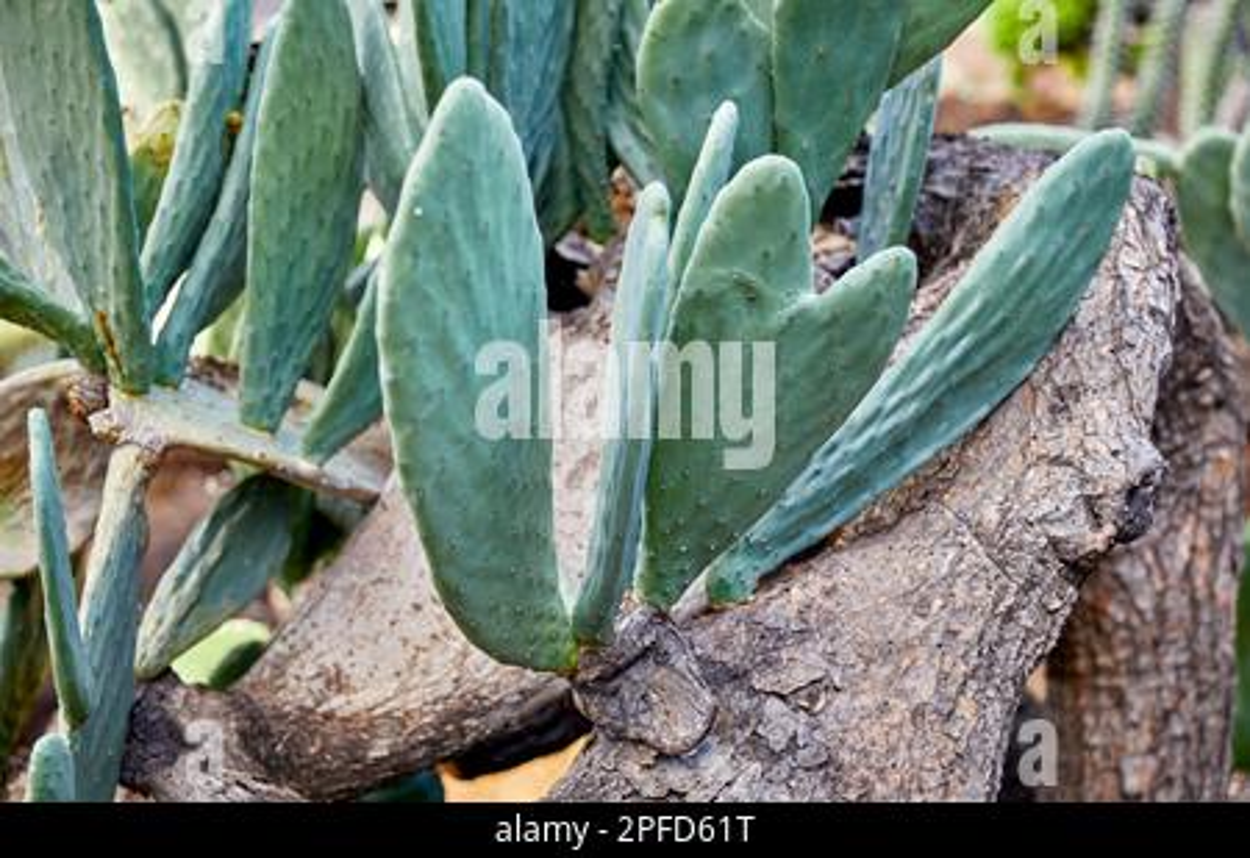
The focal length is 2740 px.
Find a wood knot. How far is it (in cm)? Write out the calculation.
Pixel: (648, 687)
Endpoints: (609, 648), (701, 742)
Size in pixels = √((701 − 609)² + (742 − 648)²) = 132 px
True size ≈ 7.0 cm
Depth = focal length × true size / size in pixels = 2740 × 7.0 / 132 = 145.3 cm
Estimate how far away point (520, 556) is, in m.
1.358
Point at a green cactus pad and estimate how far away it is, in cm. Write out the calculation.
Pixel: (445, 398)
Endpoints: (451, 93), (501, 659)
Size in pixels = √((501 − 451)² + (659 − 93)²) = 568 px
True size ≈ 26.8 cm
Depth = focal length × true size / size in pixels = 2740 × 26.8 / 568 = 129.3 cm
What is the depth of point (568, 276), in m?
1.959
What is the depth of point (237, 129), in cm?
165.9
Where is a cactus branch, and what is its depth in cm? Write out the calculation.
Pixel: (56, 578)
Endpoints: (37, 412), (79, 726)
Size in pixels = √((79 − 37)² + (726 − 412)²) = 317 px
True size ≈ 16.4 cm
Depth = focal length × true size / size in pixels = 2740 × 16.4 / 317 = 141.8 cm
